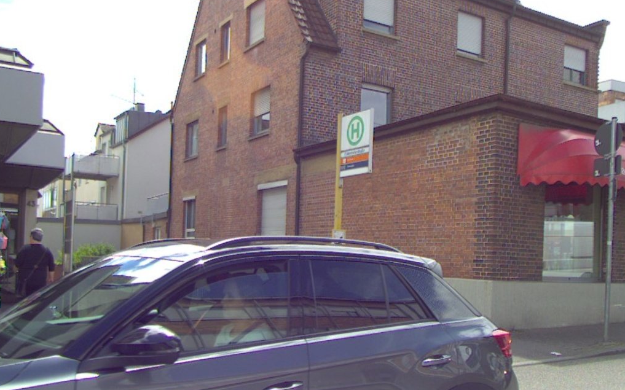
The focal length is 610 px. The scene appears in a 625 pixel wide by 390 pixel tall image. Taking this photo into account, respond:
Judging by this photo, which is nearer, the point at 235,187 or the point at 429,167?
the point at 429,167

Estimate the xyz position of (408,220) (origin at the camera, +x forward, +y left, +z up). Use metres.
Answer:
(13.28, -2.04, -0.54)

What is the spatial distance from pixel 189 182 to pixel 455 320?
2106 centimetres

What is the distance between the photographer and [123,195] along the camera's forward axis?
107 ft

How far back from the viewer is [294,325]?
11.0ft

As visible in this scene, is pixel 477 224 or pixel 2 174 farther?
pixel 2 174

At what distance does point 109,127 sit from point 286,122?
828 inches

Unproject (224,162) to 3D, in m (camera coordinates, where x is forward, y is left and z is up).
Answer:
(21.21, 3.12, 1.10)

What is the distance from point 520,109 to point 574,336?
4.15 meters

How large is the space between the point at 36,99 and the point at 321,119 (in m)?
10.1

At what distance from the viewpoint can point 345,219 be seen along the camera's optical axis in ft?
49.7

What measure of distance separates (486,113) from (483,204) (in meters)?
1.62

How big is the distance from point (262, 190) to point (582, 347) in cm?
1120

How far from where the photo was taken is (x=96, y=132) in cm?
4343

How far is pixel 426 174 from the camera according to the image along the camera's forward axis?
12.9 meters

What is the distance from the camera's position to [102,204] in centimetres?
3342

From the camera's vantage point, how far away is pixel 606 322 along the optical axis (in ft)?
41.7

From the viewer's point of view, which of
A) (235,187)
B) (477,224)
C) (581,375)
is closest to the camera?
(581,375)

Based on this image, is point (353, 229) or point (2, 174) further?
point (353, 229)

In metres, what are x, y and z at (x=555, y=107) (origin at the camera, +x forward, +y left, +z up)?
(12.32, -4.66, 1.59)

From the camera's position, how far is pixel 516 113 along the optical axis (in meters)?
12.1

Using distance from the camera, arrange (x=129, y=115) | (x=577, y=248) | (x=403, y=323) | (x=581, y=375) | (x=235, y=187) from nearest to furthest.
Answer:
1. (x=403, y=323)
2. (x=581, y=375)
3. (x=577, y=248)
4. (x=235, y=187)
5. (x=129, y=115)

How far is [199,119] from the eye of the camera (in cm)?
2343
